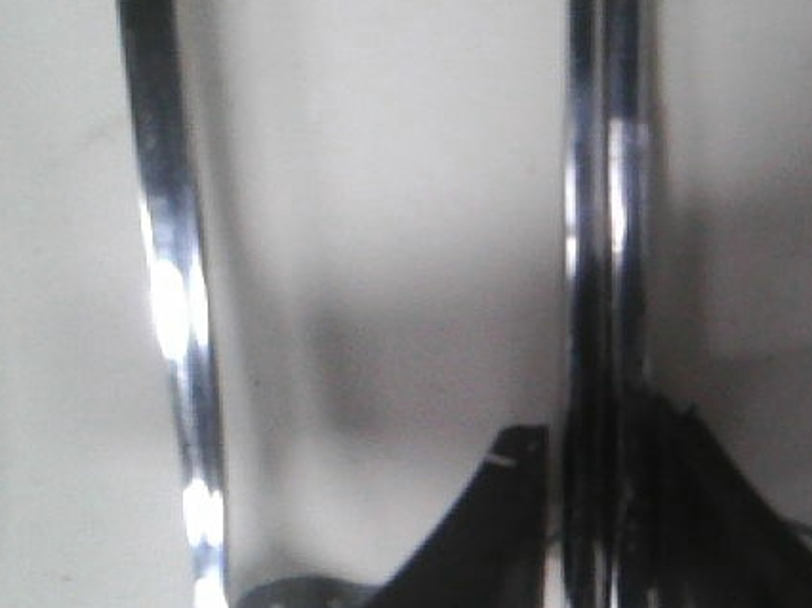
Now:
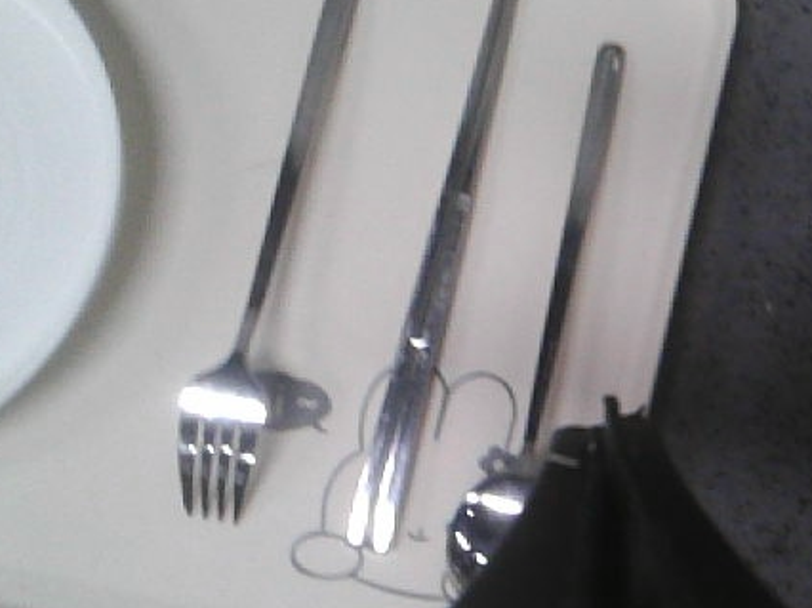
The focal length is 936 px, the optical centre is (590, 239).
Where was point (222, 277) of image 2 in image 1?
[123, 409]
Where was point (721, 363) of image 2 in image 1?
out of view
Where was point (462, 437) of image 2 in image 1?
out of view
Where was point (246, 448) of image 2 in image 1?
out of view
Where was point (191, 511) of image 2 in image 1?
out of view
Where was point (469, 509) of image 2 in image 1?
out of view
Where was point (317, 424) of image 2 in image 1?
out of view
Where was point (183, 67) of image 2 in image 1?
out of view
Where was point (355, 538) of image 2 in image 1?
out of view
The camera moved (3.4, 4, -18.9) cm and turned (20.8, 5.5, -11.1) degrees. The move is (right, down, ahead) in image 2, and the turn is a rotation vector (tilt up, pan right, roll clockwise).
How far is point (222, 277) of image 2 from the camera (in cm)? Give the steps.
In image 1: (123, 409)
Lens distortion: small
Corrected for the turn = (123, 409) rotated by (-20.8, -5.5, 11.1) degrees = (-134, 695)
Parallax in y = 695 - 277 = 418 px
Pixels from centre = 695 - 239 = 456 px
Depth = (focal length * move down - pixels from centre * move ahead) / parallax = (936 * 4 - 456 * (-18.9)) / 418 = (3744 - (-8618.4)) / 418 = 12362.4 / 418 = 29.6 cm
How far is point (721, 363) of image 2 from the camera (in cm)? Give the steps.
In image 1: out of view, so can't triangulate
Depth: about 29.8 cm
